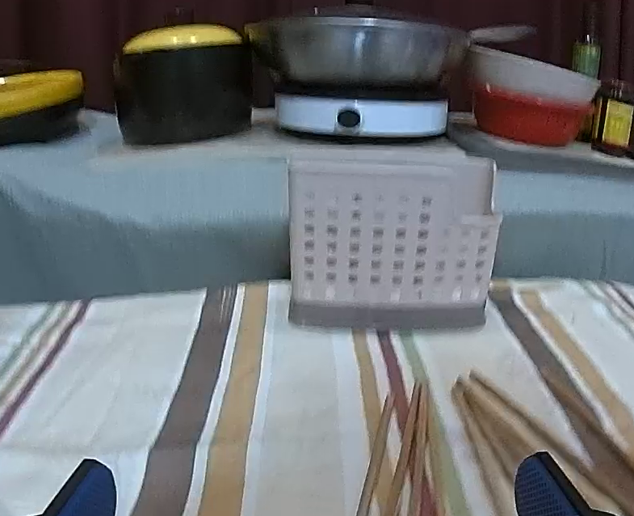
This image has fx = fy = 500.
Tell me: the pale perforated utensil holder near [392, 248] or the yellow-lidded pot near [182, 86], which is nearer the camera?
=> The pale perforated utensil holder, it seems.
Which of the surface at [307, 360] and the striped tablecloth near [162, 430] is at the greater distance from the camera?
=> The surface at [307, 360], it's more distant.
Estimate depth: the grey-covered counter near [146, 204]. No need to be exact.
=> About 57 centimeters.
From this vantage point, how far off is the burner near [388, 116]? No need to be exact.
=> About 61 centimeters from the camera.
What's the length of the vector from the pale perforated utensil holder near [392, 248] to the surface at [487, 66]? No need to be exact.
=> They're about 42 centimeters apart.
